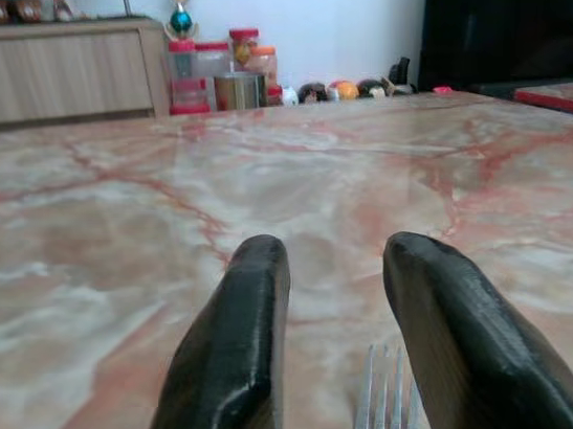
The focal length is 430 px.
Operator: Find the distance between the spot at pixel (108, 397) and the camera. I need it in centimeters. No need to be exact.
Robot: It's roughly 18 cm from the lens.
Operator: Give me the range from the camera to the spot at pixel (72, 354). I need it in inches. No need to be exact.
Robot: Around 8 in.
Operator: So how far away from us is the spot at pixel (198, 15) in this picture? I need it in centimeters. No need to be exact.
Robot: It's 128 cm away.
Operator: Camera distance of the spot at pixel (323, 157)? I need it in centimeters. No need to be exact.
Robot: 47 cm, roughly.
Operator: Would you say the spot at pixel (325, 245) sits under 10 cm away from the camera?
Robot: no
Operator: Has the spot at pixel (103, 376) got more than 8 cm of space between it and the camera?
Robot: yes
